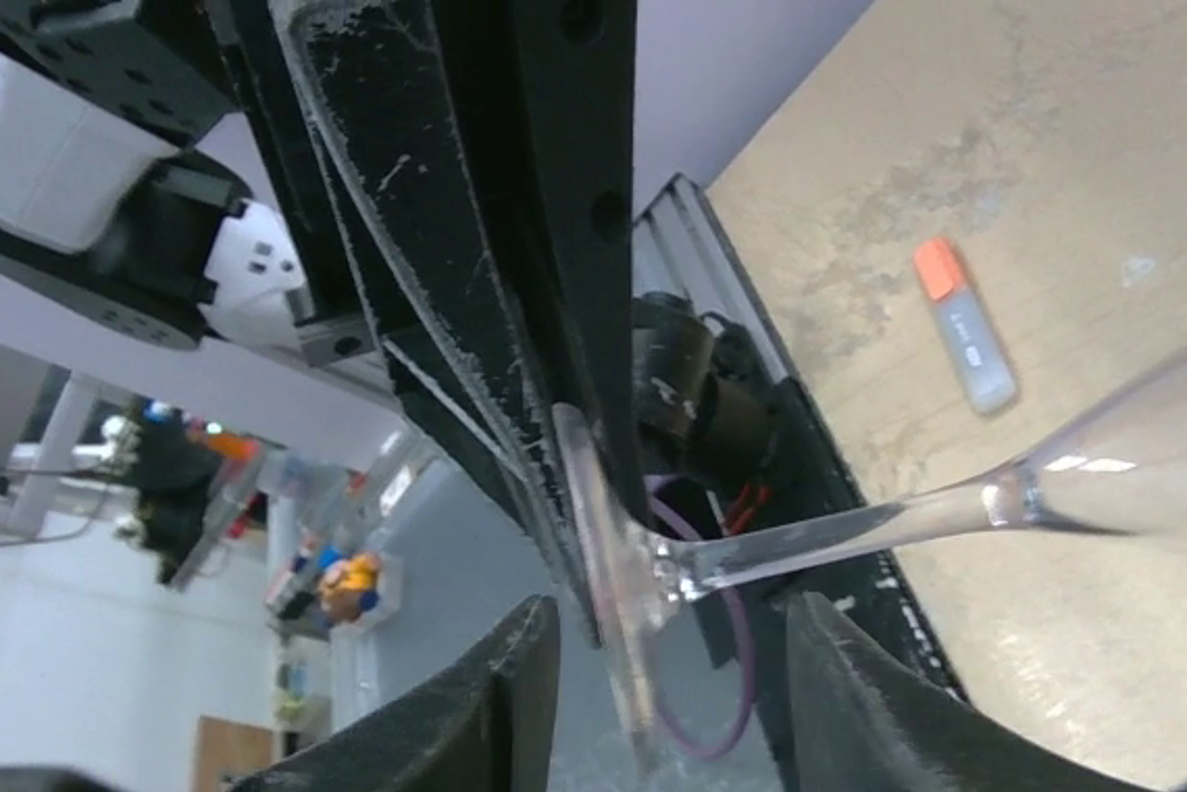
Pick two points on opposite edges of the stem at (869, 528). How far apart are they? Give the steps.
Real size ≈ 6.8 cm
Opposite edges: (678, 571), (1027, 493)
Size in pixels = √((1027 − 678)² + (571 − 493)²) = 358 px
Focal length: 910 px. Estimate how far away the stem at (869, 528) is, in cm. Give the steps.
Distance = focal length × real size ÷ size in pixels = 910 × 6.8 ÷ 358 = 17.3 cm
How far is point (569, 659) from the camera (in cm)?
65.3
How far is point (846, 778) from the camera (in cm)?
9.1
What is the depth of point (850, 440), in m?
0.536
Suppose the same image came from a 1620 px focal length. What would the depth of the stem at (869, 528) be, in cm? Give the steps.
Distance = focal length × real size ÷ size in pixels = 1620 × 6.8 ÷ 358 = 30.8 cm
